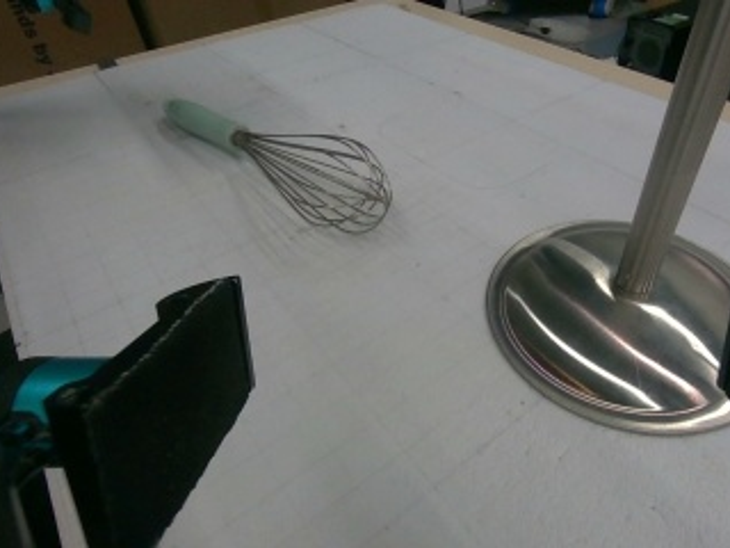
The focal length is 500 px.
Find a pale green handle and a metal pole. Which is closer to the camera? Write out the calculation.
Pale green handle: pixel (208, 124), depth ≈ 39.8 cm
Metal pole: pixel (646, 245), depth ≈ 23.3 cm
Compare the depths: 23.3 < 39.8
Closer: metal pole
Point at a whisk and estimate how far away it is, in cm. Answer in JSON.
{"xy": [322, 167], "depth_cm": 37.8}
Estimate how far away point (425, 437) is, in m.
0.211
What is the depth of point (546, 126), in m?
0.415
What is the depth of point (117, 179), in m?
0.378
